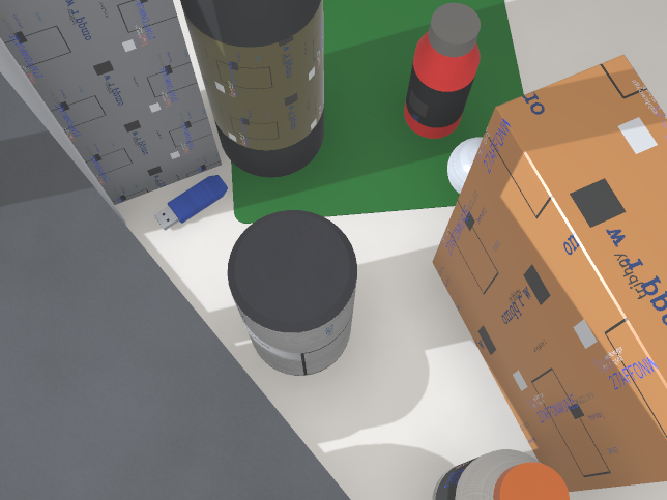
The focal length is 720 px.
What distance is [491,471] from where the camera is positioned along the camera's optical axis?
0.33 m

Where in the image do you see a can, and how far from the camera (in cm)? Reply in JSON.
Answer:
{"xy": [294, 290], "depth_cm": 35.9}

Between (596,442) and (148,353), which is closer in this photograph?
(148,353)

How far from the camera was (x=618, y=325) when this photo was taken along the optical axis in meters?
0.28

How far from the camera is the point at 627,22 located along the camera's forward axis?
566 mm

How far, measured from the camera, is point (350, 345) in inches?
18.64

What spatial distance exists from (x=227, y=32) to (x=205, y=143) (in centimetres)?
12.8

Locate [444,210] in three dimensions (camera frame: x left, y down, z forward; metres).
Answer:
(-0.078, -0.028, 0.508)

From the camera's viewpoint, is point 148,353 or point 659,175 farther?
point 659,175

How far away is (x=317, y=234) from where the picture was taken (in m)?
0.37

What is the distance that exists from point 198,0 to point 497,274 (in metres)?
0.21

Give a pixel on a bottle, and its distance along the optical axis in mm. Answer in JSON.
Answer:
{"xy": [443, 71], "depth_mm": 455}

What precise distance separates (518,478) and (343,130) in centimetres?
29.8

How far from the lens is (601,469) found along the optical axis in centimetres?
35.7

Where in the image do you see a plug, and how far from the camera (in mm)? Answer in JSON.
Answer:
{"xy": [192, 201], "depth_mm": 498}

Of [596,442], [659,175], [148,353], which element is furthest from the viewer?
[596,442]

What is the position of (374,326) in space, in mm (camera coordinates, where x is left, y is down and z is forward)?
(-27, 51, 478)

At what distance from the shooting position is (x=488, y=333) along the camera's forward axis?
44.0 cm

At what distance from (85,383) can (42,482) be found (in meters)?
0.03

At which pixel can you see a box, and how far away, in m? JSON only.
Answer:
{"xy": [608, 287], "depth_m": 0.279}

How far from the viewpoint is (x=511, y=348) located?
41.1cm
